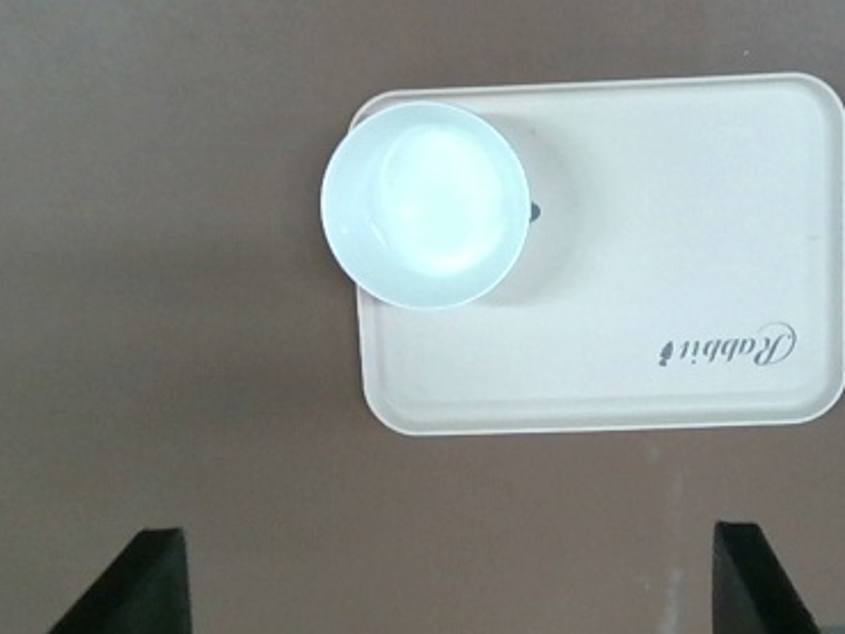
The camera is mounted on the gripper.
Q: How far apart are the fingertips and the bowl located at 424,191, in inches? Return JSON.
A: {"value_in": 15.1}
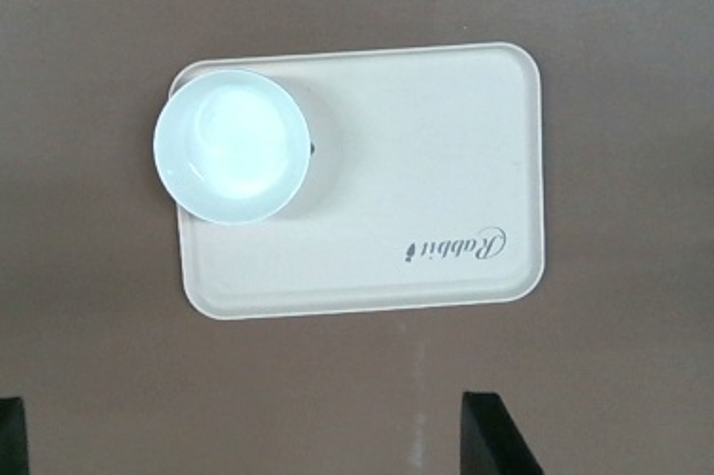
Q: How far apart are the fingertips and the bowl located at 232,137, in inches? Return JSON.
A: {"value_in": 17.1}
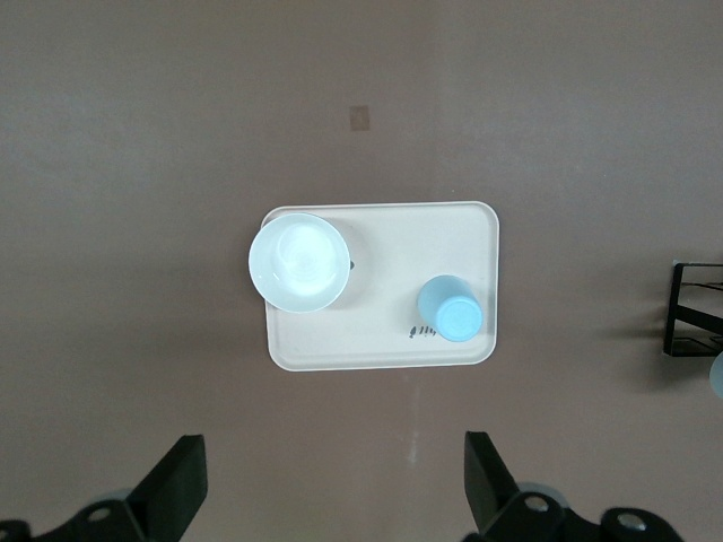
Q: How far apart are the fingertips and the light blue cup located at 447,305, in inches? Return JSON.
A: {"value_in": 13.8}
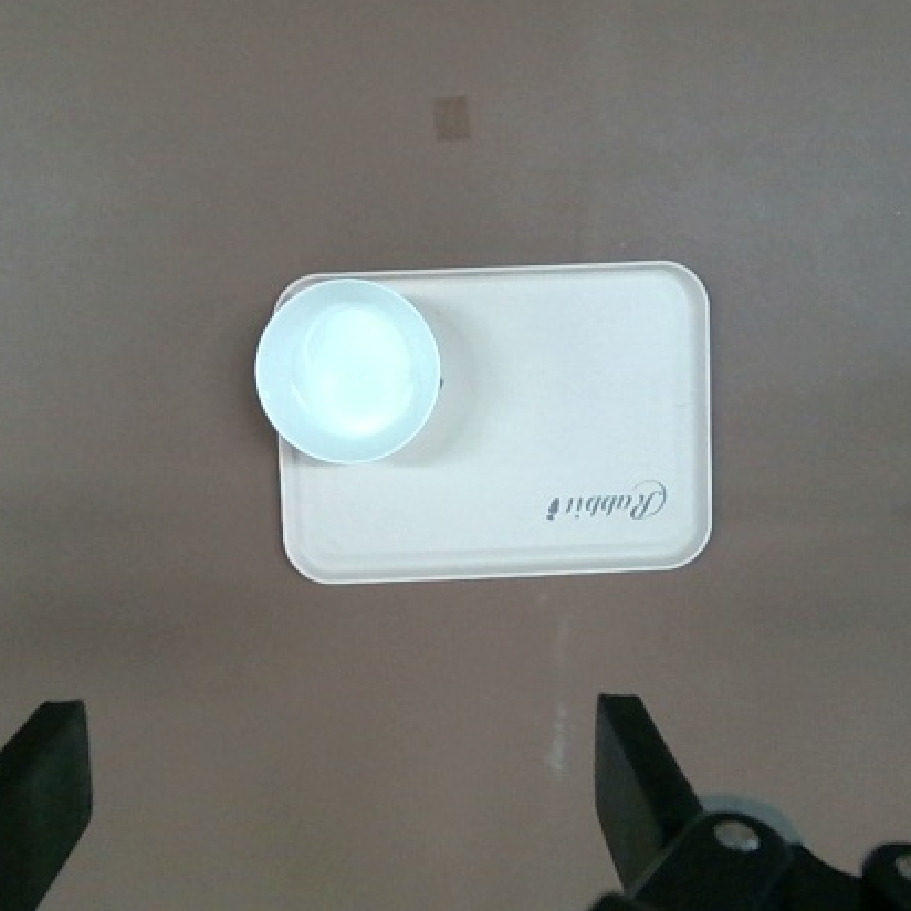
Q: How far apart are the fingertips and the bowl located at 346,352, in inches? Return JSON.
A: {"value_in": 17.0}
